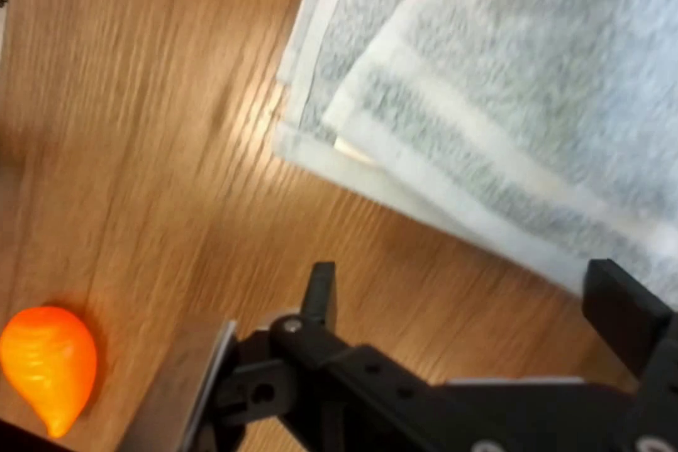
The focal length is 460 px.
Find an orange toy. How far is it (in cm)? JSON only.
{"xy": [49, 364], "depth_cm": 21.4}
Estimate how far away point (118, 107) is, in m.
0.193
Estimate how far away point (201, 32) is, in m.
0.181
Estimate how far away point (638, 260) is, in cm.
17.6
